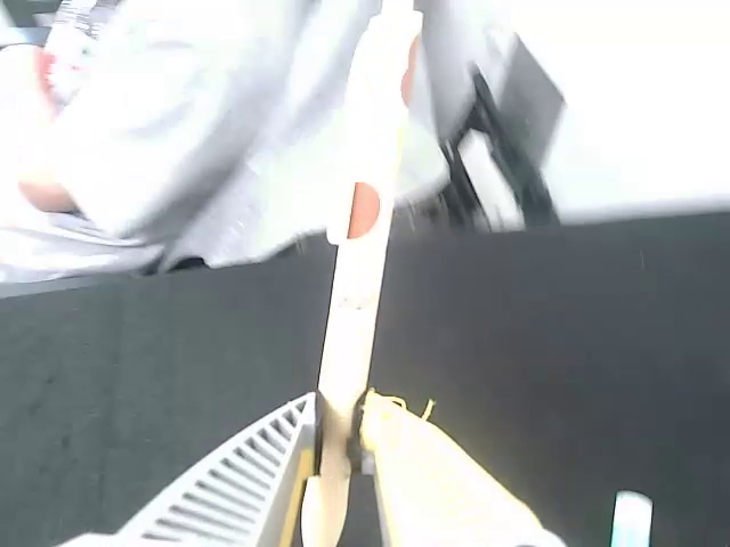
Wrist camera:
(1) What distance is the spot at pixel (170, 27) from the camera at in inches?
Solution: It's roughly 17.7 inches from the lens.
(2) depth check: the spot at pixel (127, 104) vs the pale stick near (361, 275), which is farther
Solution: The spot at pixel (127, 104) is more distant.
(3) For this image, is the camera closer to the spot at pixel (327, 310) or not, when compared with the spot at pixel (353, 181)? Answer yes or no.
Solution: No
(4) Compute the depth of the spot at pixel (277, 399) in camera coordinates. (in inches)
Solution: 14.5 inches or so.
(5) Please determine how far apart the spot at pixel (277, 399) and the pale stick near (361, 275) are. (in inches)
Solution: About 10.1 inches.
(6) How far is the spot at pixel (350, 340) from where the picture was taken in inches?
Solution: Depth: 5.2 inches.
